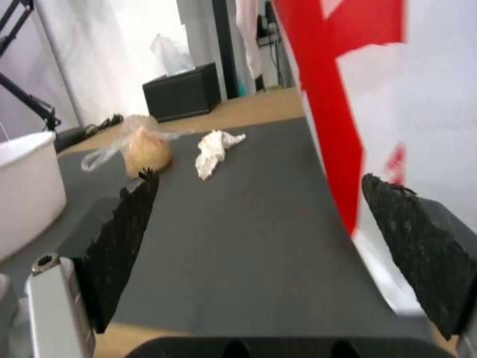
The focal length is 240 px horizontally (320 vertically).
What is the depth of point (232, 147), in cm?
46.1
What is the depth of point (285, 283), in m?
0.195
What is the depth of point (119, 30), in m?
0.856
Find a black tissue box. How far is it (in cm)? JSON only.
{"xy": [189, 93], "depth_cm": 71.9}
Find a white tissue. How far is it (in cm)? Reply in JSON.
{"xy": [212, 145], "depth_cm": 42.9}
